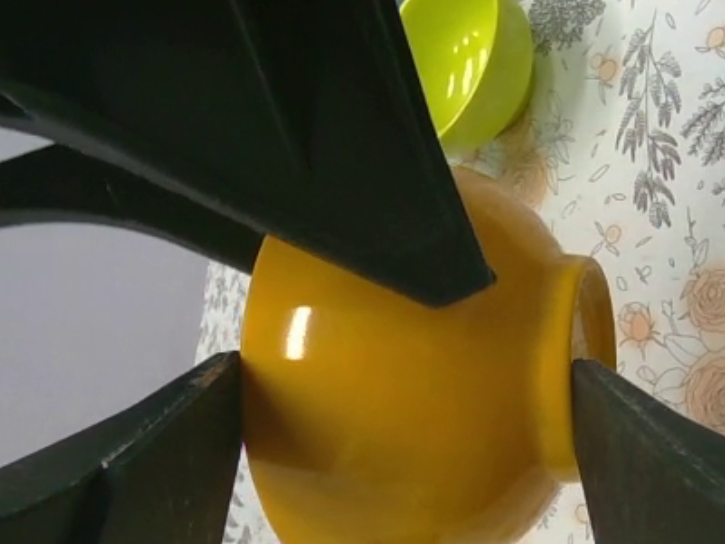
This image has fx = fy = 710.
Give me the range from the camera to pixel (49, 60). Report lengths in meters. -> 0.101 m.
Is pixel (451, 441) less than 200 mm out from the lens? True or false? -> True.
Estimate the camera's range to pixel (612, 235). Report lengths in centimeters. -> 33.5 cm.
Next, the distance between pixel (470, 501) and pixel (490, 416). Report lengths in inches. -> 0.7 in.
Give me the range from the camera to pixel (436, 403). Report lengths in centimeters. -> 13.2 cm.
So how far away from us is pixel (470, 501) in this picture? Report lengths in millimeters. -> 135 mm.
